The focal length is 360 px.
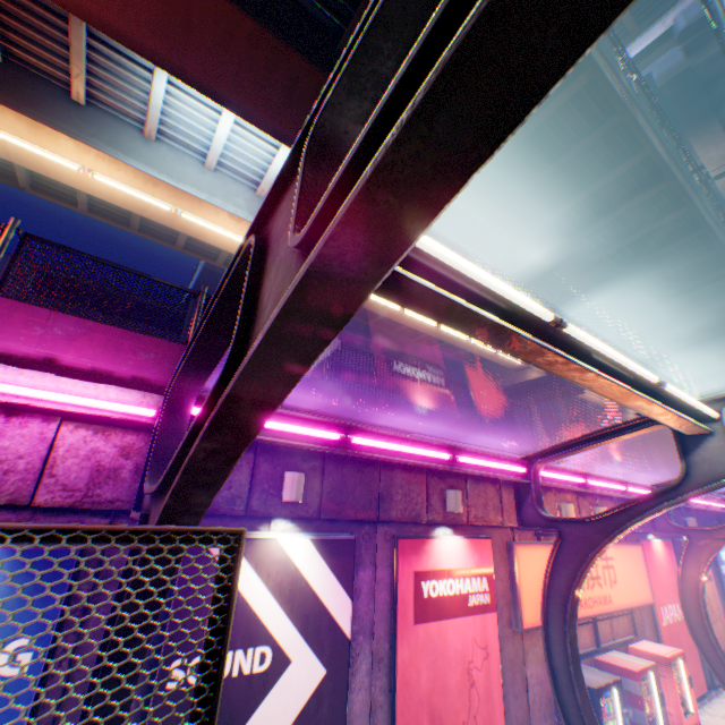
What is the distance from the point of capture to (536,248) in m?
12.8

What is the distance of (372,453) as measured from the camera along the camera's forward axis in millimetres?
5641

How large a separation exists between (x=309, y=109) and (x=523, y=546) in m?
11.4

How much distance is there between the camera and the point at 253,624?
478 cm

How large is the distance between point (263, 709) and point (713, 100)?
3546cm

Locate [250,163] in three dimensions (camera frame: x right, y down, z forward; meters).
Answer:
(-3.71, -6.61, 12.05)

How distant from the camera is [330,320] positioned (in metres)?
1.55

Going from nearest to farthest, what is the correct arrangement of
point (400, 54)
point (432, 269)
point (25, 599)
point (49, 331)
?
point (400, 54) < point (432, 269) < point (25, 599) < point (49, 331)

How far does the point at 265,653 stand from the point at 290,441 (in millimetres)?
2801

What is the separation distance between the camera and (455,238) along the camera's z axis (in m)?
12.6

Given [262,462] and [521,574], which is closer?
[262,462]

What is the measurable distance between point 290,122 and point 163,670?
35.2 feet

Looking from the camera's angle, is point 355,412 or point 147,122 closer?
point 355,412

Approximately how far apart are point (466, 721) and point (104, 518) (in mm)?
6754

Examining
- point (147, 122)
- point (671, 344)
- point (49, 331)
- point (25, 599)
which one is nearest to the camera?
point (25, 599)

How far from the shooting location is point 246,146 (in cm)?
1152

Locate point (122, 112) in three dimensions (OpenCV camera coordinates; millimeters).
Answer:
(-7079, -7381, 10711)

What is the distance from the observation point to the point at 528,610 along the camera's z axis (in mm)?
7688

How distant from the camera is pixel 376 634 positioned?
589cm

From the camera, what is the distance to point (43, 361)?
4414 millimetres

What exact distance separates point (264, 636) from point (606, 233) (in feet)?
55.4

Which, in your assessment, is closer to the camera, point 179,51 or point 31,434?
point 31,434

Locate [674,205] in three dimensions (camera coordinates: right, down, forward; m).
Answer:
(11.19, -5.63, 13.00)
